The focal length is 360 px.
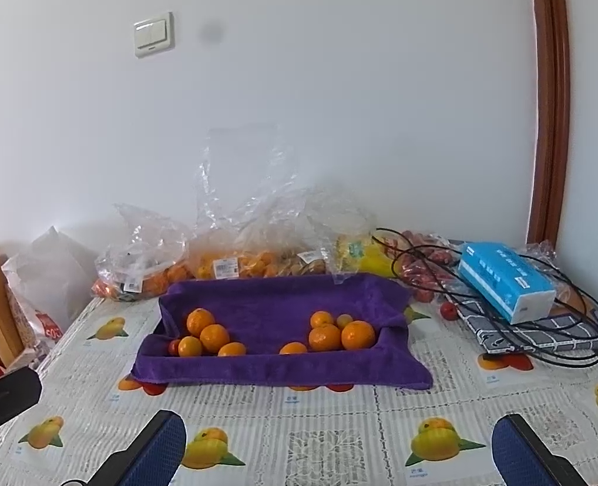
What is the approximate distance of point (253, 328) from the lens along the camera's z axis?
520 millimetres

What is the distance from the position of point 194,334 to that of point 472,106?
658 mm

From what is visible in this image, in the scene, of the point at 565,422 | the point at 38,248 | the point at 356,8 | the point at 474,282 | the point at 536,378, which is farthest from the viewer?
the point at 38,248

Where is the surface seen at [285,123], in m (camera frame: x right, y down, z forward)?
(-0.031, -0.236, 0.688)

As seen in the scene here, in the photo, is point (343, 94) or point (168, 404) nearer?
point (168, 404)

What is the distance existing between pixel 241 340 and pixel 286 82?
1.578 ft

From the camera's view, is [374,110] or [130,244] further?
[374,110]

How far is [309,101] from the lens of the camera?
66.9 centimetres

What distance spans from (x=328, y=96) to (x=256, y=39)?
18.5 centimetres

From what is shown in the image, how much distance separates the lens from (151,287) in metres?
0.645

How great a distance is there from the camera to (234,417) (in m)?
0.369

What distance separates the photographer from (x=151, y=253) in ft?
1.936

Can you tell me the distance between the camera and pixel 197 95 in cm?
67.4

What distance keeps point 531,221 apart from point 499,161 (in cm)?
15.9

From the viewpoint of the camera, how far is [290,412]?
1.214ft

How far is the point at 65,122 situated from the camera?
69.7cm

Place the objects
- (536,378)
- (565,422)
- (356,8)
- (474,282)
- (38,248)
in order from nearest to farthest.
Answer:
(565,422) < (536,378) < (474,282) < (356,8) < (38,248)

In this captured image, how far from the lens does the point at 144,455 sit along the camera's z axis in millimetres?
79

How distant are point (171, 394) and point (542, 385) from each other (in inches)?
18.45

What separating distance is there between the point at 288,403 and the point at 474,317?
29.4cm

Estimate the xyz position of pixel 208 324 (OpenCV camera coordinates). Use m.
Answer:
(-0.133, 0.114, 0.504)

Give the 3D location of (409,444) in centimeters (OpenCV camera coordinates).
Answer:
(10.8, 19.9, 30.7)
